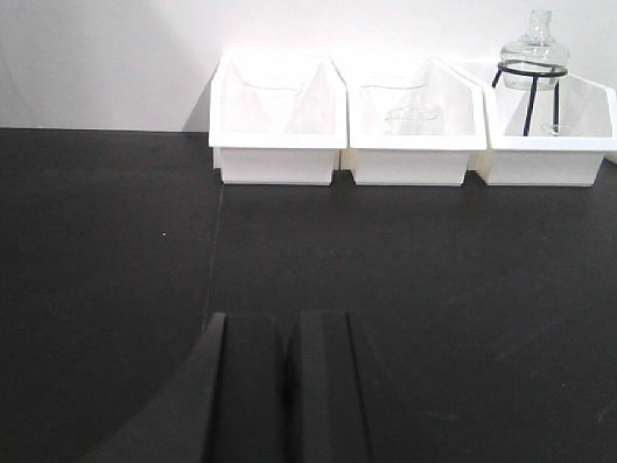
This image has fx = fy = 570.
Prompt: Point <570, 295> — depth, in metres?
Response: 0.490 m

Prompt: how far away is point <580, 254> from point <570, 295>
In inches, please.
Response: 3.2 in

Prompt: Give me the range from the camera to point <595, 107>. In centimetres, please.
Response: 71.1 cm

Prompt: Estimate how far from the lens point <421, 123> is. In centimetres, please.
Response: 74.5 cm

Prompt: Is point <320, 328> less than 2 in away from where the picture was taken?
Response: no

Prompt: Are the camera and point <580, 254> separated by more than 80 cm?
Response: no

